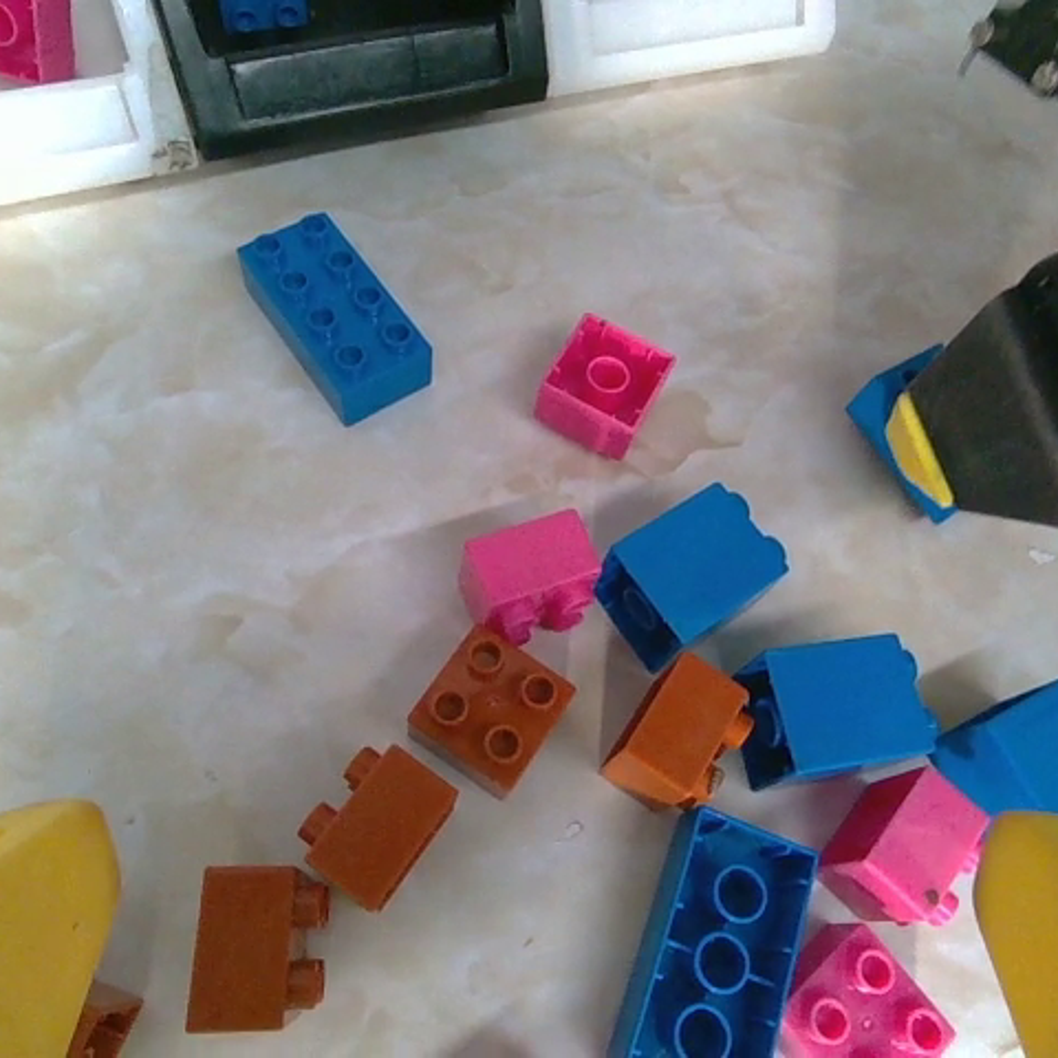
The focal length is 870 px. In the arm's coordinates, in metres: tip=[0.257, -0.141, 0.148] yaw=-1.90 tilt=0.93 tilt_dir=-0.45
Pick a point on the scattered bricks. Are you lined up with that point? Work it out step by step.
Scattered bricks: at (686, 574)
Spot straight below the gripper: (457, 919)
Gap right in the image ~ 0.053 m
Gap up in the image ~ 0.083 m
Image right, in the arm's axes = (cos(yaw), sin(yaw)) = (cos(-1.90), sin(-1.90)) = (-0.323, -0.946)
Image up, in the arm's axes = (-sin(yaw), cos(yaw)) = (0.946, -0.323)
Move = gap right * image right + gap up * image up = 0.053 * (-0.323, -0.946) + 0.083 * (0.946, -0.323) = (0.061, -0.077) m
Target = tip + move = (0.257, -0.141) + (0.061, -0.077) = (0.318, -0.218) m
Length of the move = sqrt(0.061**2 + (-0.077)**2) = 0.098 m
Lined up (within 0.02 m)? 0.098 >= 0.02, so no
